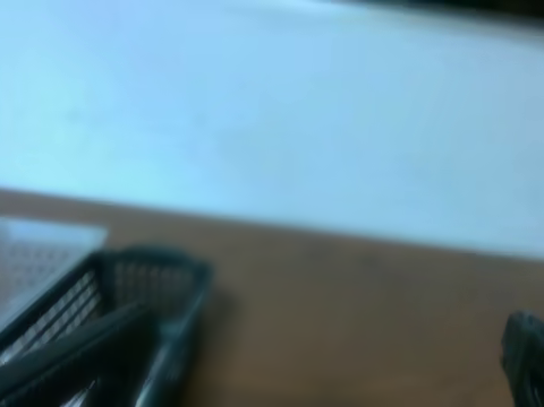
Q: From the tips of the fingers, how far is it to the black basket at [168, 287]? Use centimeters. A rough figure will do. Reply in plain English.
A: It measures 33 centimeters.
